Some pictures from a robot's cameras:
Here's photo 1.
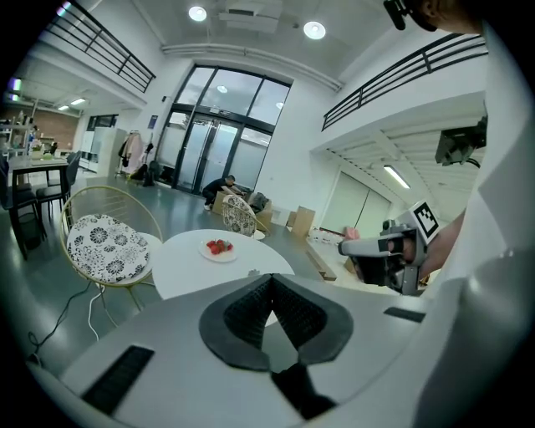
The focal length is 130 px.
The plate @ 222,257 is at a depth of 0.4 meters.
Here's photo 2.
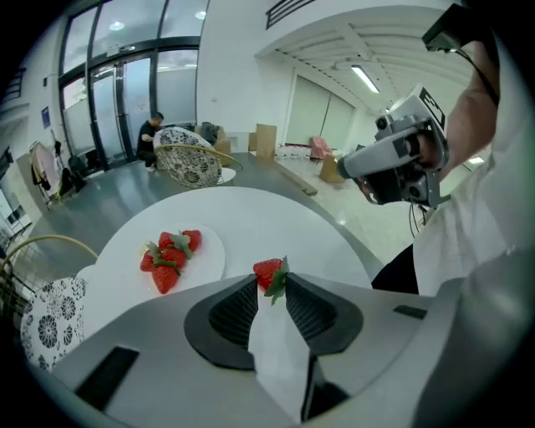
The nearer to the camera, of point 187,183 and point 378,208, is point 187,183.
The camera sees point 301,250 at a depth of 0.2 meters.
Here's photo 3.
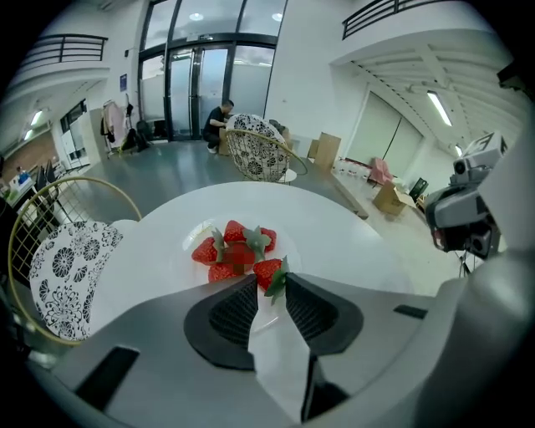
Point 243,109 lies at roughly 2.4 meters from the camera.
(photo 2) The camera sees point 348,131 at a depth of 4.2 meters.
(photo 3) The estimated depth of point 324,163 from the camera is 3.1 meters.
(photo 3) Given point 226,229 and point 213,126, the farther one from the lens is point 213,126.
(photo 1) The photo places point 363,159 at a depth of 2.8 meters.
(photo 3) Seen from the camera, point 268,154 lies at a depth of 0.5 meters.
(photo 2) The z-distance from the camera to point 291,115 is 3.0 meters.
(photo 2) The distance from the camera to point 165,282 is 0.1 meters.
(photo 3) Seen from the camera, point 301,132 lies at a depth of 2.6 meters.
